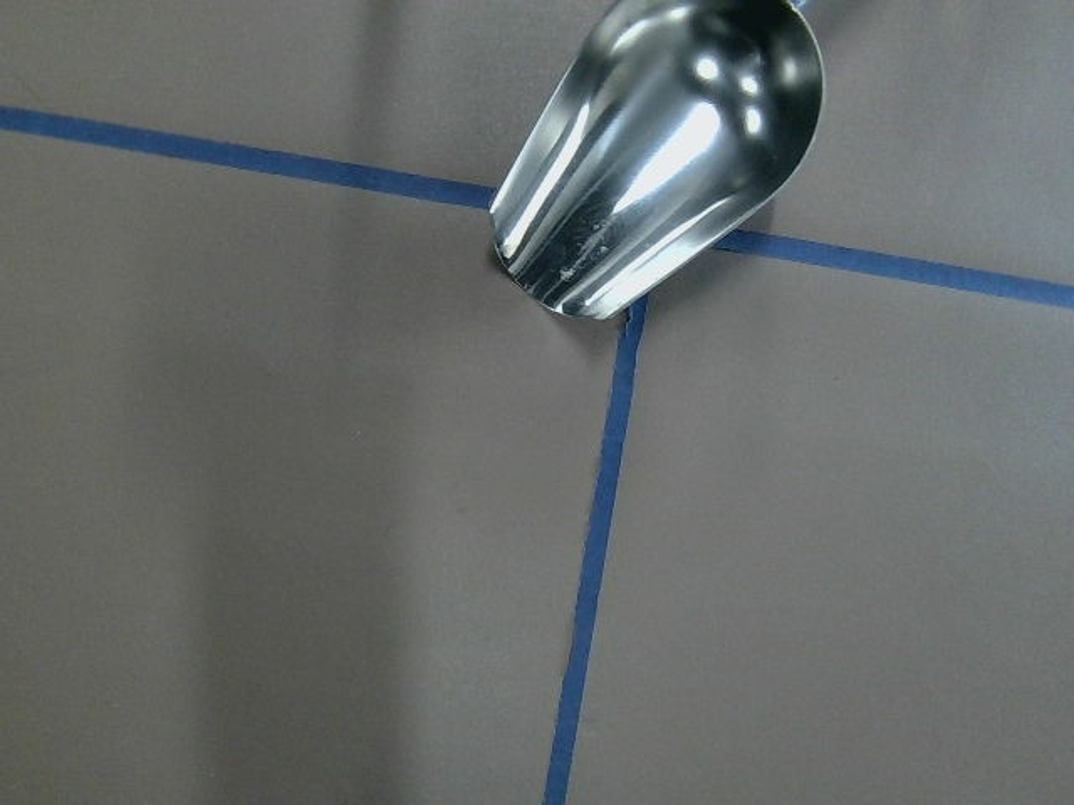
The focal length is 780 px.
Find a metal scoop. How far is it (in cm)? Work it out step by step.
Pixel: (683, 109)
Edges: (557, 87), (758, 209)
Span in pixels = √((758 − 557)² + (209 − 87)²) = 235 px
Actual span ≈ 9.5 cm
Distance = focal length × actual span / span in pixels = 780 × 9.5 / 235 = 31.5 cm
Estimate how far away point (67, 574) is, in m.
0.339
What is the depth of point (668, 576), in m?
0.352
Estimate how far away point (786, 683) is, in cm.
35.7
